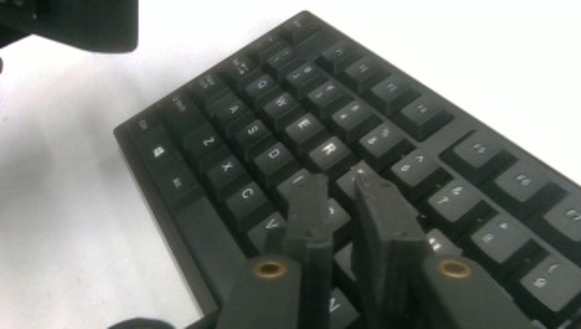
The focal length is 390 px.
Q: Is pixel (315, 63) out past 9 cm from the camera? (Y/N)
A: Y
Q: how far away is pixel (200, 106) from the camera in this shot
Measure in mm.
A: 201 mm
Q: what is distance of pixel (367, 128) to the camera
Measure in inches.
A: 6.4 in
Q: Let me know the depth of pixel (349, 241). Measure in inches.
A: 5.3 in
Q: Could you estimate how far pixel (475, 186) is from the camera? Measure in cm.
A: 13.7 cm
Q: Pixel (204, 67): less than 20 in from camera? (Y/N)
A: Y
